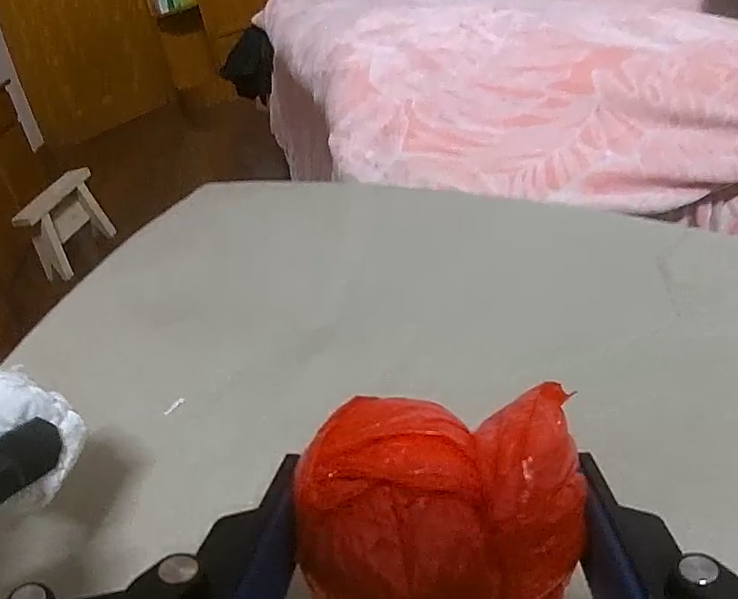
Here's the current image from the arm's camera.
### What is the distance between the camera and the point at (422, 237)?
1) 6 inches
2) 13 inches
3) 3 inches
2

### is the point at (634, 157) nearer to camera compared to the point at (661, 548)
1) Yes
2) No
2

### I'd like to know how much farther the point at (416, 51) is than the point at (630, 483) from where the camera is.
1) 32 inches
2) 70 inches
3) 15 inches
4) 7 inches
3

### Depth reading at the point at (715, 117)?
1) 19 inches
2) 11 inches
1

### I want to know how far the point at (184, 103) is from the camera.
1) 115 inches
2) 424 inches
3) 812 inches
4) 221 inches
1

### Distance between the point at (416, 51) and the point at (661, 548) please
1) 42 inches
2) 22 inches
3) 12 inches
2

